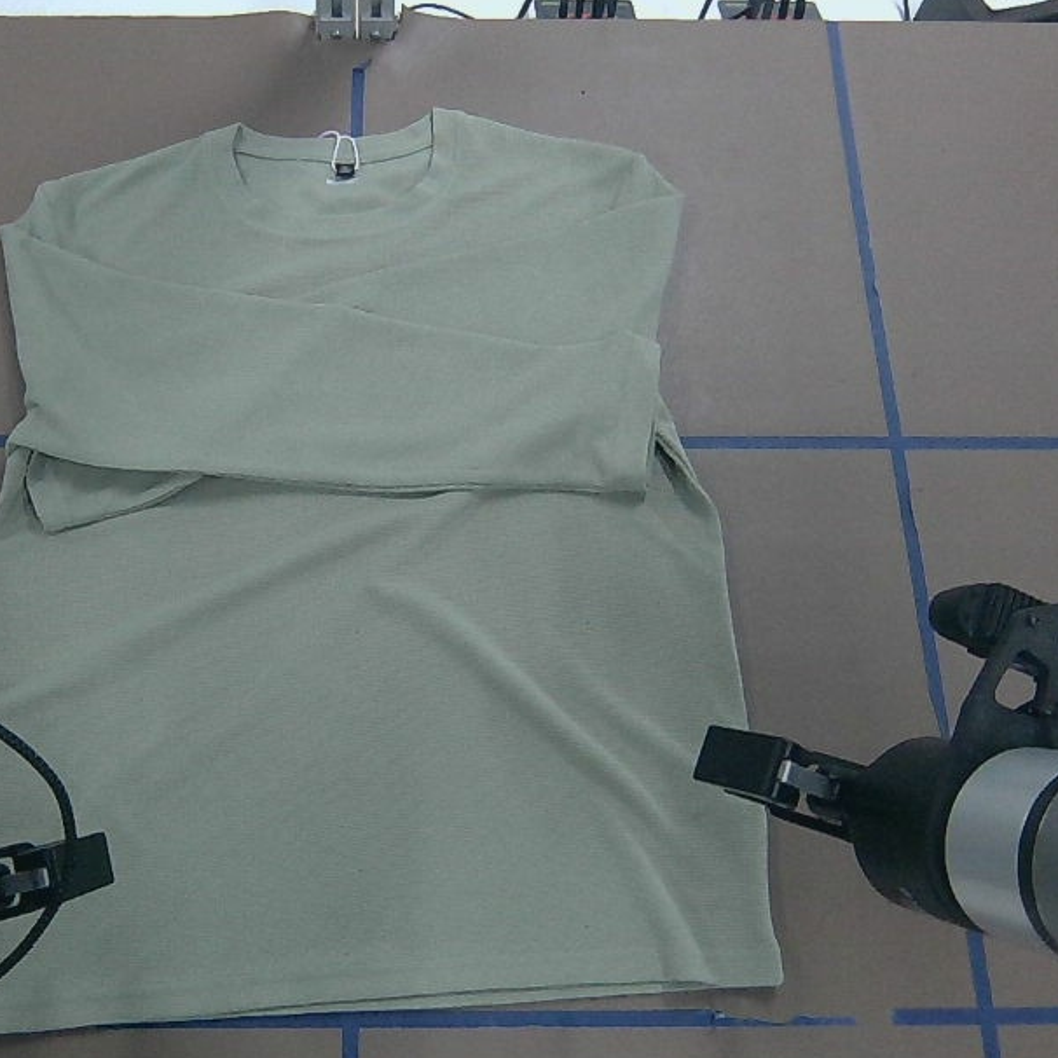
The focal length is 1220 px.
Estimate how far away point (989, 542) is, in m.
0.87
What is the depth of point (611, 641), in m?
0.84
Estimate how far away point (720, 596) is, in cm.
85.3
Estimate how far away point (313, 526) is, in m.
0.87
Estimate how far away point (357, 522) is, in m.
0.86
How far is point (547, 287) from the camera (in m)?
0.94
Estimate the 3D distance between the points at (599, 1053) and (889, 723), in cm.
29.5
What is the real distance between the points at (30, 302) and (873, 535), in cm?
63.9
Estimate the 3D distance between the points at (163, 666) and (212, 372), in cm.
22.6
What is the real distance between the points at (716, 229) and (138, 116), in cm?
47.7
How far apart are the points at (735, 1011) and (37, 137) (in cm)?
83.7
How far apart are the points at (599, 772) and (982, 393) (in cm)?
42.6
